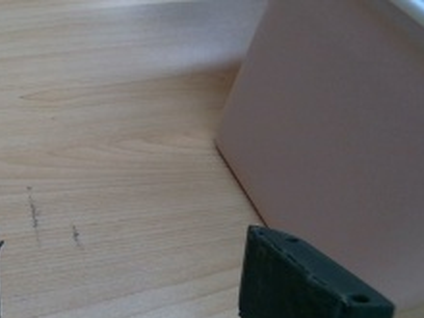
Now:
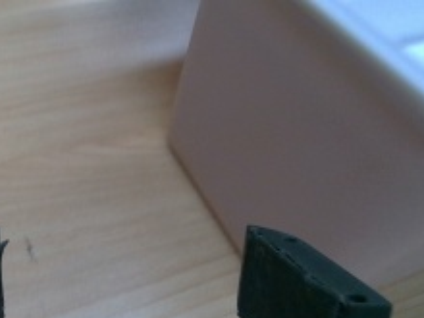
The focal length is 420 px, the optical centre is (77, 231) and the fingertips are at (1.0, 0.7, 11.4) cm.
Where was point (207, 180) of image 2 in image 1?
[255, 181]
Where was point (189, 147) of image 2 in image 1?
[237, 149]
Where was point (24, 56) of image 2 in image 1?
[73, 51]
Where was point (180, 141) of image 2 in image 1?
[227, 143]
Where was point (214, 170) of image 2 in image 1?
[264, 172]
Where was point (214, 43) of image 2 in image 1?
[279, 43]
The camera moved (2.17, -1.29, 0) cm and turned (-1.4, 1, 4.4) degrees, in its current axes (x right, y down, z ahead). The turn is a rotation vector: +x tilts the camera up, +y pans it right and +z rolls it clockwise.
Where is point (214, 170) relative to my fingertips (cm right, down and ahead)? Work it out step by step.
In image 1: (264, 172)
Lens distortion: small
Corrected for the turn = (264, 172) rotated by (1.4, -1, -4.4) degrees = (251, 148)
Parallax in x = 251 - 214 = 37 px
Pixels from centre = 251 - 77 = 174 px
Depth = (focal length * move right - pixels from centre * move ahead) / parallax = (420 * 2.17 - 174 * 0) / 37 = (911.4 - 0) / 37 = 911.4 / 37 = 24.6 cm
Right of the camera = (x - centre x) * depth / focal length = (214 - 77) * 24.6 / 420 = 8.0 cm
Down from the camera = (y - centre y) * depth / focal length = (170 - 231) * 24.6 / 420 = -3.6 cm
From the fingertips = (right, down, depth) - fingertips = (8.0, -3.6, 24.6) - (1.0, 0.7, 11.4) = (7.0, -4.3, 13.2) cm
Would the fingertips close on that exact spot? no
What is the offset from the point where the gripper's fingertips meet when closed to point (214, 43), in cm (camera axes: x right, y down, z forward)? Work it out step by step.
In image 1: (279, 43)
Lens distortion: small
Corrected for the turn = (279, 43) rotated by (1.4, -1, -4.4) degrees = (257, 17)
Parallax in x = 257 - 214 = 43 px
Pixels from centre = 257 - 77 = 180 px
Depth = (focal length * move right - pixels from centre * move ahead) / parallax = (420 * 2.17 - 180 * 0) / 43 = (911.4 - 0) / 43 = 911.4 / 43 = 21.2 cm
Right of the camera = (x - centre x) * depth / focal length = (214 - 77) * 21.2 / 420 = 6.9 cm
Down from the camera = (y - centre y) * depth / focal length = (43 - 231) * 21.2 / 420 = -9.5 cm
From the fingertips = (right, down, depth) - fingertips = (6.9, -9.5, 21.2) - (1.0, 0.7, 11.4) = (5.9, -10.2, 9.8) cm
Would the fingertips close on that exact spot? no
